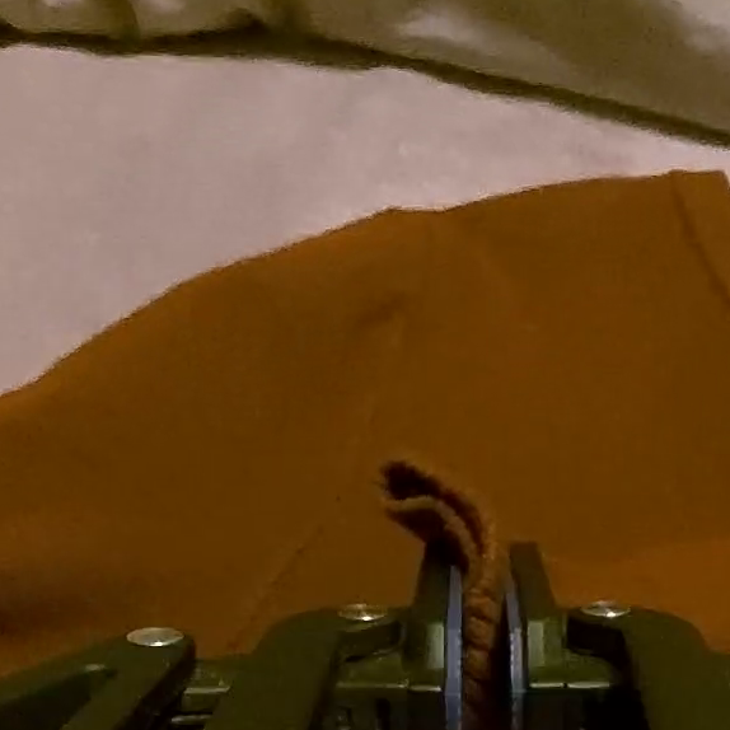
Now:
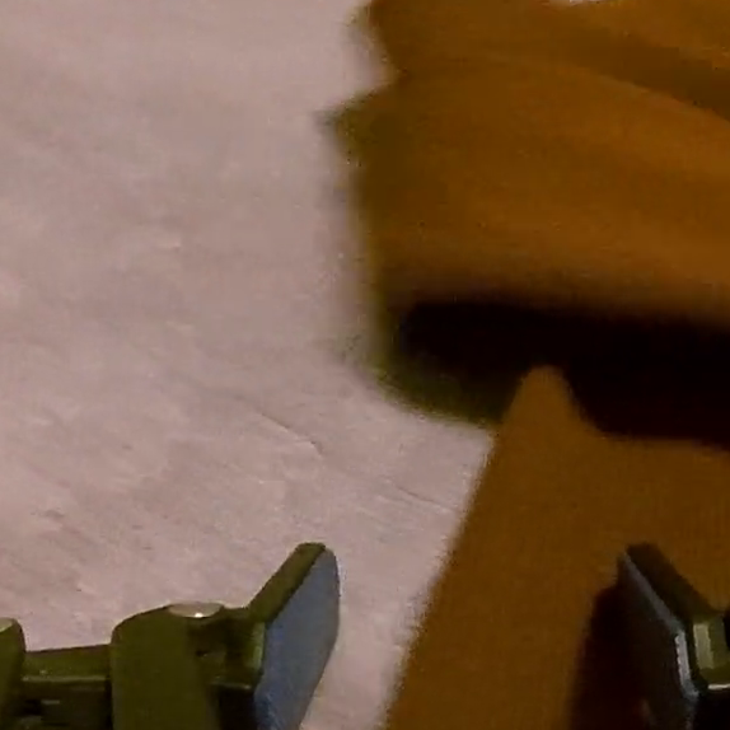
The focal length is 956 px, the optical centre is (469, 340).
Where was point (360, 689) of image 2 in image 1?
out of view
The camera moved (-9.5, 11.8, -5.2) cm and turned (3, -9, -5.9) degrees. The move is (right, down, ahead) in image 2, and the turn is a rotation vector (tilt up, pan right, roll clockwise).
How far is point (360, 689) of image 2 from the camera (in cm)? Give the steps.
In image 1: out of view, so can't triangulate
Estimated depth ≈ 15.2 cm
